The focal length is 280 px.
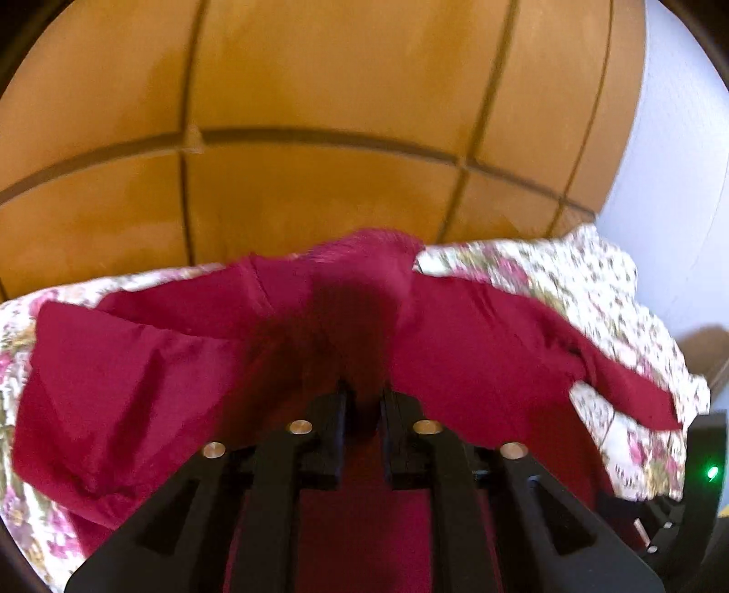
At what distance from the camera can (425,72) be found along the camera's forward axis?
25.3cm

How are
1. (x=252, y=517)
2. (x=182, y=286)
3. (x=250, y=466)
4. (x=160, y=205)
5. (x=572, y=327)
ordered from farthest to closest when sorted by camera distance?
(x=572, y=327) → (x=160, y=205) → (x=182, y=286) → (x=250, y=466) → (x=252, y=517)

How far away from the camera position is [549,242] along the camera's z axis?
0.581 m

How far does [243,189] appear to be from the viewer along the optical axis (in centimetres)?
27.5

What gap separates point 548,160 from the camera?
0.437 m

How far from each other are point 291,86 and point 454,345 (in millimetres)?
306

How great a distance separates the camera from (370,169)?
1.074ft

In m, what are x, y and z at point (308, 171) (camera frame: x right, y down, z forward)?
(-0.067, -0.156, 0.296)

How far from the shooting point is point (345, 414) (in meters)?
0.088

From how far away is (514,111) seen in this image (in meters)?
0.332

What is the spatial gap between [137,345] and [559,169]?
777mm

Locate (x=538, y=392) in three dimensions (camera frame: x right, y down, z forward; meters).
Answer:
(0.156, 0.080, 0.206)

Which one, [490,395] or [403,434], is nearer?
[403,434]

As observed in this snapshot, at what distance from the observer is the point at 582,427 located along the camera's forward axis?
184mm

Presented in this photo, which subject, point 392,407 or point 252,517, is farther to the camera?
point 392,407

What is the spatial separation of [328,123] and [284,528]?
13.21 inches

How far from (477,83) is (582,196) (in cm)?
56.3

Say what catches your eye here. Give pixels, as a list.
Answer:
- white wall (674, 159)
- green light (711, 471)
